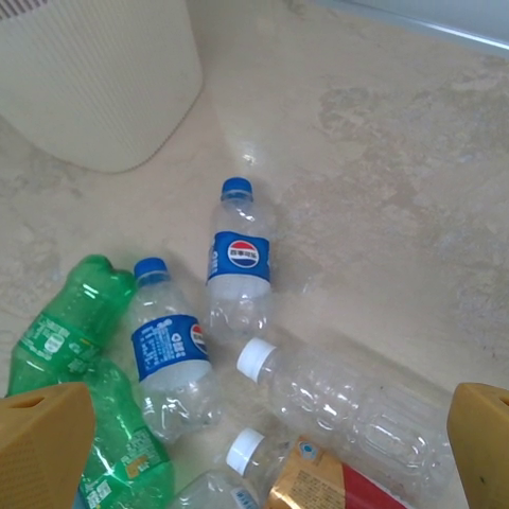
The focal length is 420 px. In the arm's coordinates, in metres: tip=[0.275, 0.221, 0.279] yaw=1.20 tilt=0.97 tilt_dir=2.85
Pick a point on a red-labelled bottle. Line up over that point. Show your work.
Red-labelled bottle: at (317, 488)
Where the gripper would land: (309, 453)
Error right in the picture ≈ 0.005 m
Error up in the picture ≈ -0.021 m
Picture right, in the arm's axes = (cos(yaw), sin(yaw)) = (cos(1.20), sin(1.20)) = (0.362, 0.932)
Picture up, in the arm's axes = (-sin(yaw), cos(yaw)) = (-0.932, 0.362)
Move = error right × picture right + error up × picture up = 0.005 × (0.362, 0.932) + (-0.021) × (-0.932, 0.362) = (0.021, -0.003) m
New position = tip + move = (0.275, 0.221) + (0.021, -0.003) = (0.296, 0.218) m
Distance to move = √(0.021² + (-0.003)²) = 0.021 m
Lined up to begin with (within 0.02 m)? 0.021 ≥ 0.02, so no
